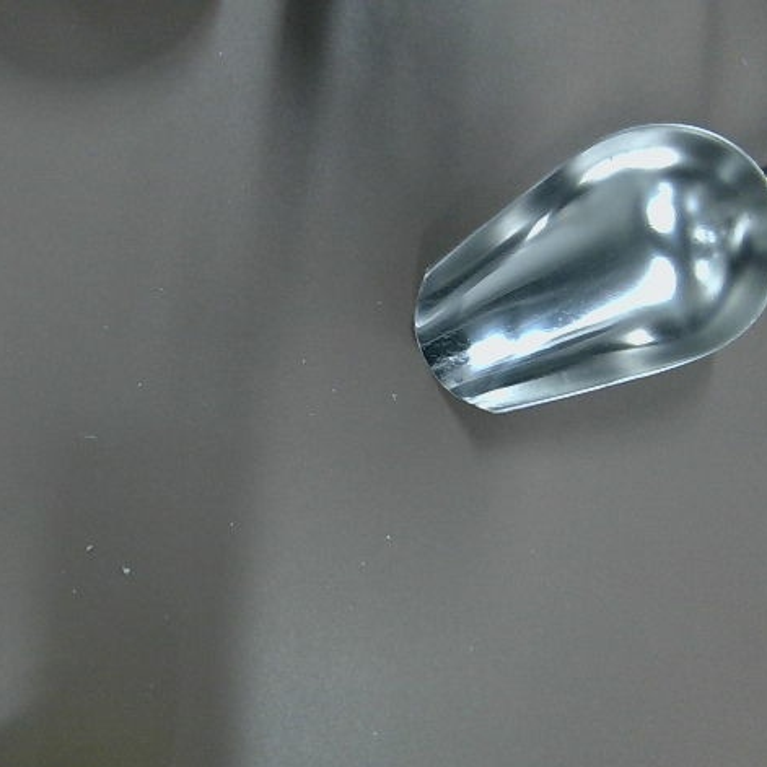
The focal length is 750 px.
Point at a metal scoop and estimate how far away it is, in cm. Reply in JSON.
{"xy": [637, 259], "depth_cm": 32.1}
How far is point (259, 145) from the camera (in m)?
0.345
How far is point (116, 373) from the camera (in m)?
0.340
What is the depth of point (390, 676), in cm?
33.6
